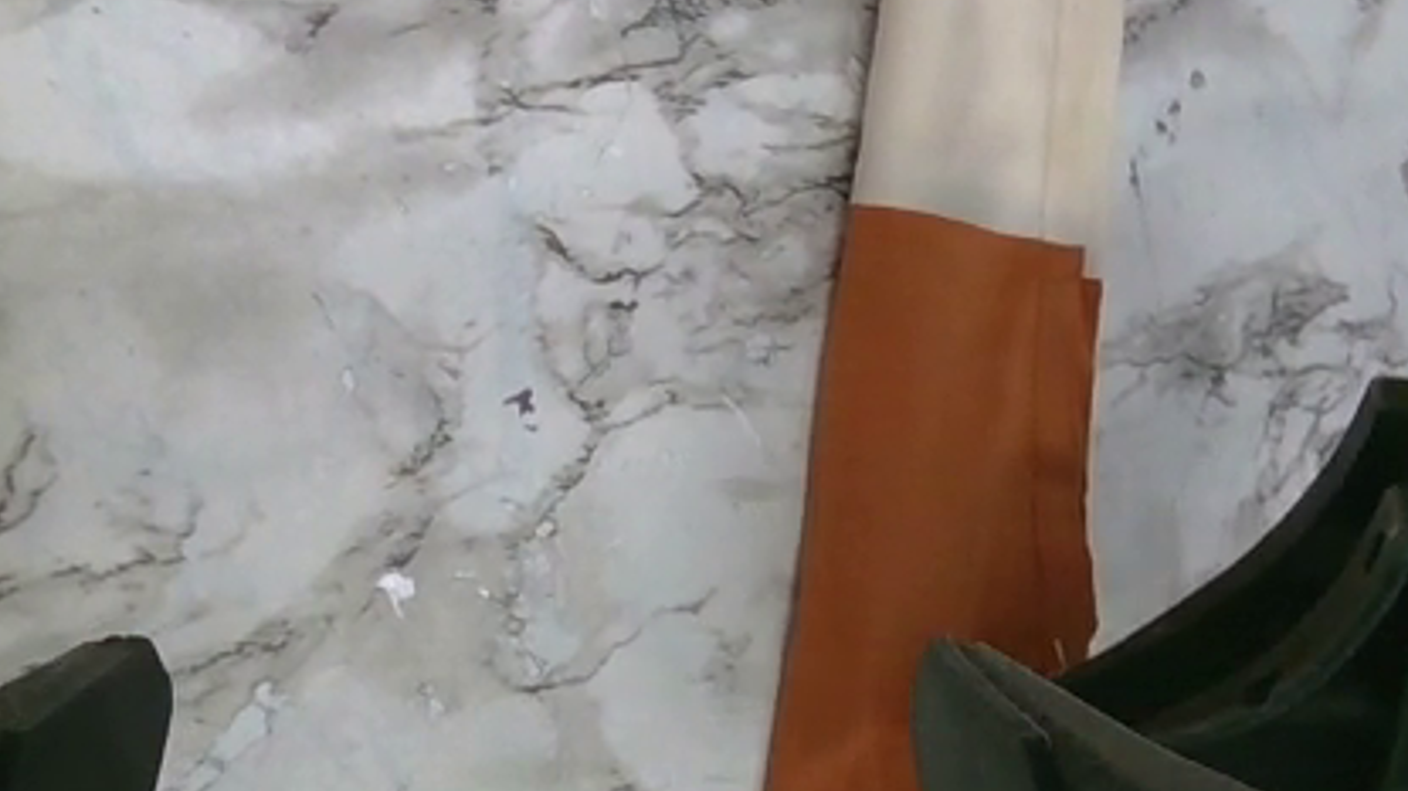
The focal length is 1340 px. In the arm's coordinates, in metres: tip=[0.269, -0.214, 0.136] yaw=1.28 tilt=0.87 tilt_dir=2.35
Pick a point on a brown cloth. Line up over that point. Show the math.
Brown cloth: pixel (948, 456)
Where the gripper would land: (236, 528)
Error right in the picture ≈ 0.169 m
Error up in the picture ≈ 0.007 m
Picture right, in the arm's axes = (cos(yaw), sin(yaw)) = (cos(1.28), sin(1.28)) = (0.287, 0.958)
Picture up, in the arm's axes = (-sin(yaw), cos(yaw)) = (-0.958, 0.287)
Move = error right × picture right + error up × picture up = 0.169 × (0.287, 0.958) + 0.007 × (-0.958, 0.287) = (0.042, 0.164) m
Goal = tip + move = (0.269, -0.214) + (0.042, 0.164) = (0.311, -0.050) m
Length of the move = √(0.042² + 0.164²) = 0.169 m
Lined up before the move (within 0.02 m)? 0.169 ≥ 0.02, so no
